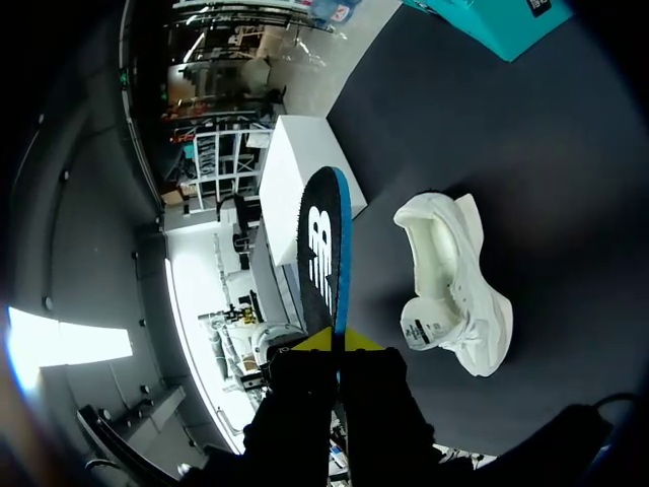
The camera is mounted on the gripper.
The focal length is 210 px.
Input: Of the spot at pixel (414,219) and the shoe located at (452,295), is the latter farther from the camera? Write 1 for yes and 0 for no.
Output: 0
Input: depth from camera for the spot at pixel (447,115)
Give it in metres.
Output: 0.253 metres
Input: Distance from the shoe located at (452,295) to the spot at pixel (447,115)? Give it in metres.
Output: 0.270 metres
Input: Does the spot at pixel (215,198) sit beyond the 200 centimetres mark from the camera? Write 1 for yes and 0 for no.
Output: 1
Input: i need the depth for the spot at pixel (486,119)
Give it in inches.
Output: 8.0 inches
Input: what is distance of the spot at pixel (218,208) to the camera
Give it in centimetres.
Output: 355.6 centimetres
